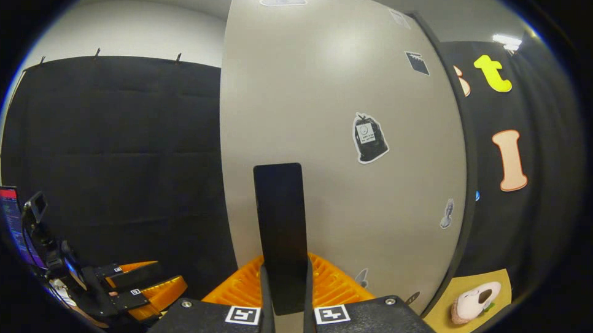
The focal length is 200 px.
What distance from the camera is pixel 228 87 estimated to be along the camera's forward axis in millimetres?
133

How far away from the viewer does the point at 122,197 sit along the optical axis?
459 mm

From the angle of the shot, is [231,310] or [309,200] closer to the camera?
[231,310]

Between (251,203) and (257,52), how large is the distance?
14.3 cm

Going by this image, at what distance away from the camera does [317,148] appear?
147 mm

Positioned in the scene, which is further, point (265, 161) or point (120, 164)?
point (120, 164)

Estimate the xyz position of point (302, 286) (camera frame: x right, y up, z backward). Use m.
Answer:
(0.005, -0.094, -0.112)

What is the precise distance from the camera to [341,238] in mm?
149

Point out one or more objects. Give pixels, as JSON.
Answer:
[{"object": "screen", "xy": [13, 220]}, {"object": "pink-and-white soft toy", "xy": [474, 302]}]

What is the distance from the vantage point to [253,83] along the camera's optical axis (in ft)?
0.45

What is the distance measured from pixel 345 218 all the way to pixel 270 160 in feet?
0.26

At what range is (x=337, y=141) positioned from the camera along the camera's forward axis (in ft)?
0.49

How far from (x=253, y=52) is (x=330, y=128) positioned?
0.10 m

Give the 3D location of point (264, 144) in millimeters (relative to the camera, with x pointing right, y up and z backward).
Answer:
(-23, 18, -138)

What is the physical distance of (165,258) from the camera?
0.55 meters

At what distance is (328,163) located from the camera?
0.487ft

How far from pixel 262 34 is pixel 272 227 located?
186mm

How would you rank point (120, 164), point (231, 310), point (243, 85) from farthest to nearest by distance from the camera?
point (120, 164) > point (243, 85) > point (231, 310)
